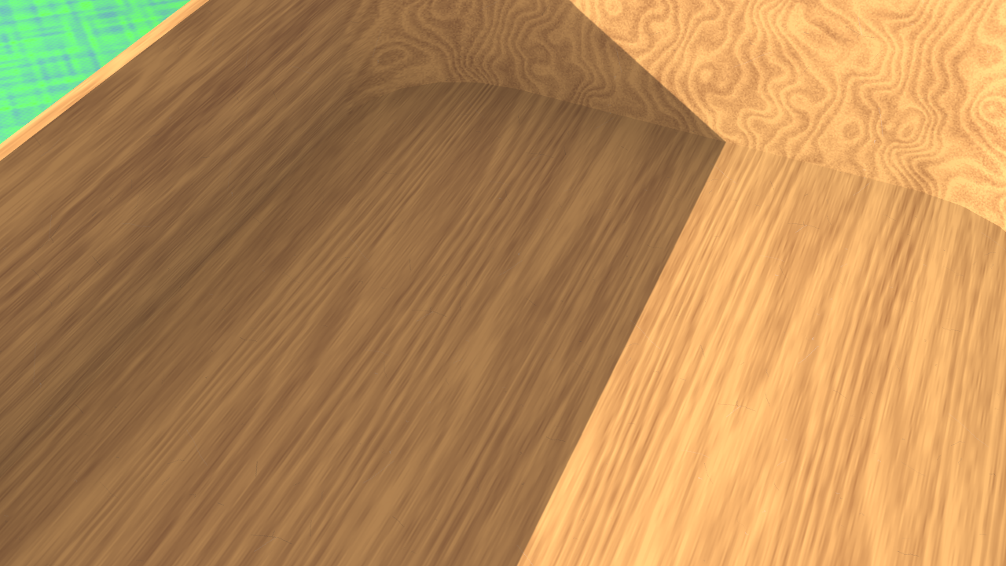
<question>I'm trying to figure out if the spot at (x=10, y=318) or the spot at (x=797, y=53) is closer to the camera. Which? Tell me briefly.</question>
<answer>Looks like the spot at (x=10, y=318).</answer>
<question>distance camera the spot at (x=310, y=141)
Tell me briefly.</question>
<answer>32.3 centimetres from the camera.</answer>
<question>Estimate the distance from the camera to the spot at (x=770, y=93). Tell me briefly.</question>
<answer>Estimated at 32.8 centimetres.</answer>
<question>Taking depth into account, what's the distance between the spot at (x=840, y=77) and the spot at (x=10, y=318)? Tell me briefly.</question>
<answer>Somewhere around 20.0 centimetres.</answer>
